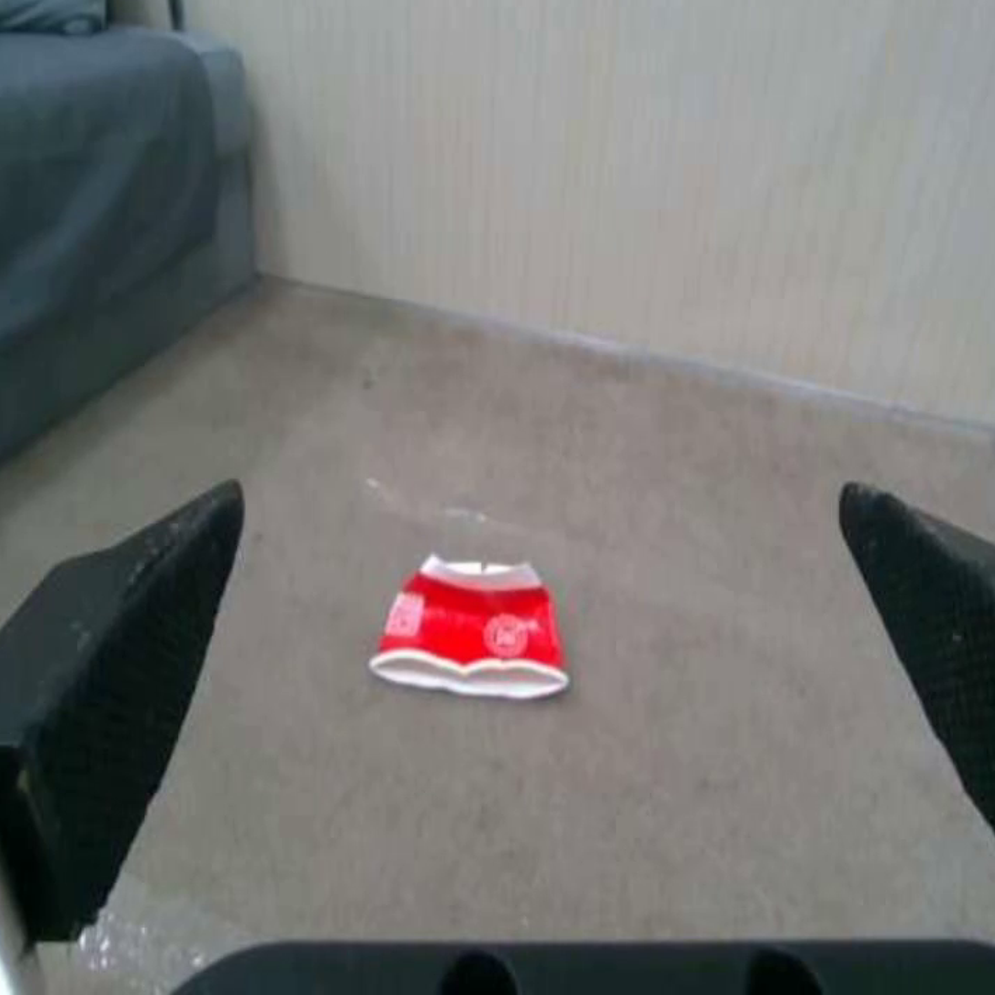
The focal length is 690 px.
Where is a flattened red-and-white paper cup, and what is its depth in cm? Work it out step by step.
Position in the image: (472, 644)
Edges: (386, 621), (559, 634)
Span in pixels = √((559 − 386)² + (634 − 621)²) = 173 px
True span ≈ 15.5 cm
Depth = focal length × true span / span in pixels = 690 × 15.5 / 173 = 61.8 cm
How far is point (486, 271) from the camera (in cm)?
113.1
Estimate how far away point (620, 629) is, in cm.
64.8
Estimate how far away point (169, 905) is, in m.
0.441
